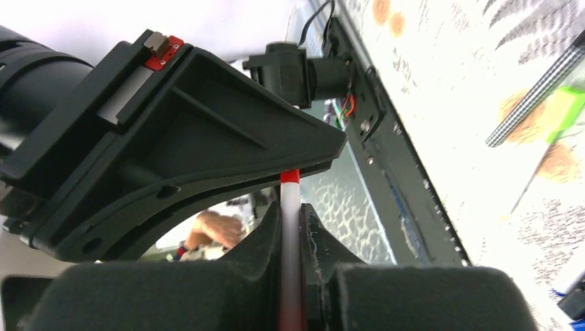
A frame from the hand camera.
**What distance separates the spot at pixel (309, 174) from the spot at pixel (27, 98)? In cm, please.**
12.6

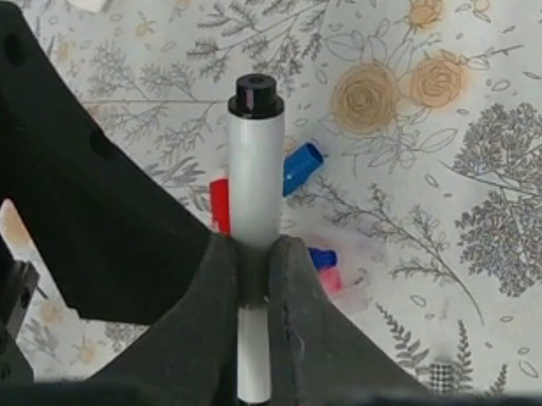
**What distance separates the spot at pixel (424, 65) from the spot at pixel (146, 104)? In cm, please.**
19.2

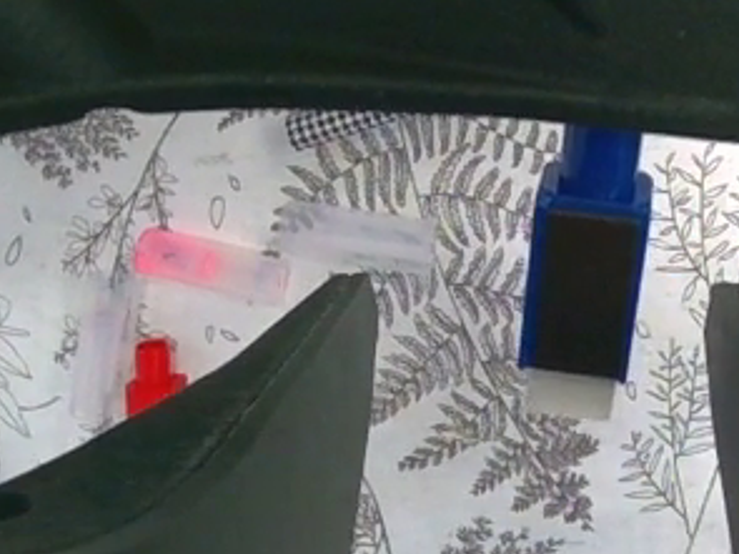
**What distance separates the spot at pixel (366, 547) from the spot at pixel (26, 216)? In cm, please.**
12.9

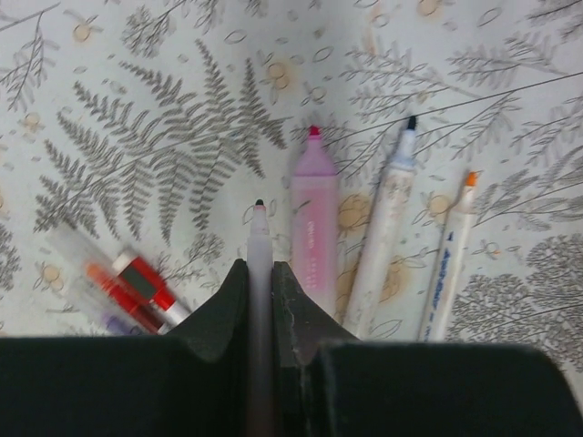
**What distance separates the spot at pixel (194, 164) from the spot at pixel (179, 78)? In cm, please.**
4.5

